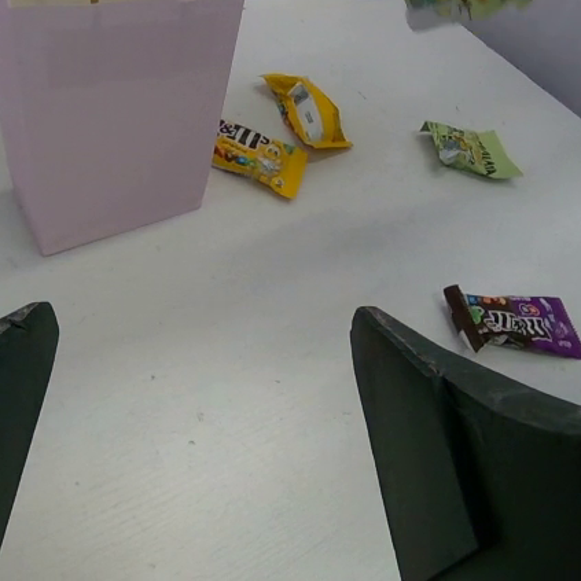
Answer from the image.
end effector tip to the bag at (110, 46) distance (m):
0.233
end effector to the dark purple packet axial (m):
0.168
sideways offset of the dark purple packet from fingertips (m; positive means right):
+0.252
